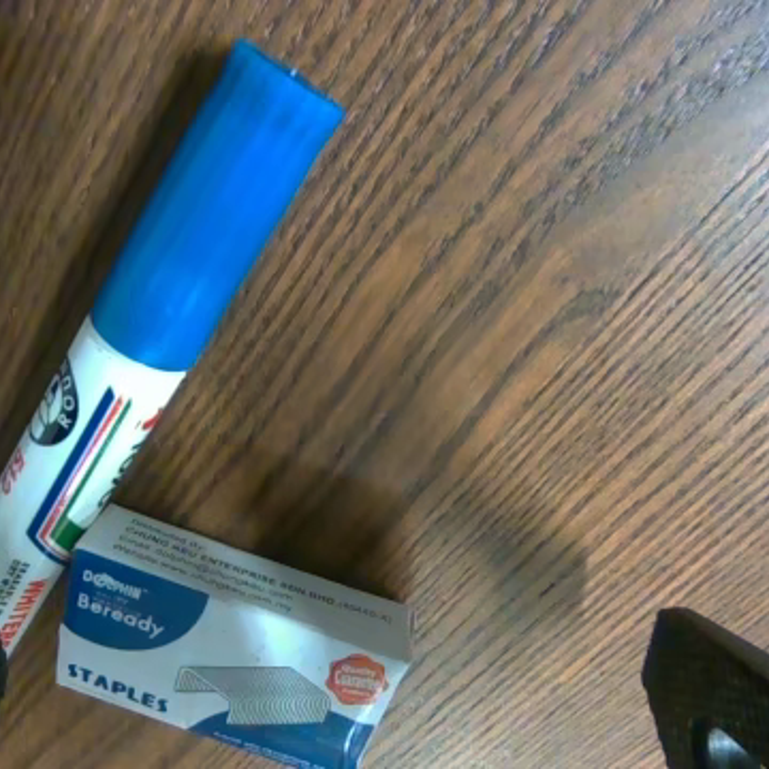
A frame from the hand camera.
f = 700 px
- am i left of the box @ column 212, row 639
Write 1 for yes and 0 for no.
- 0
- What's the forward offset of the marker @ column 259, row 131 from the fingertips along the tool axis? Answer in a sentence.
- In the pointing direction, the distance still to close between the jaws and the marker @ column 259, row 131 is 0.8 cm.
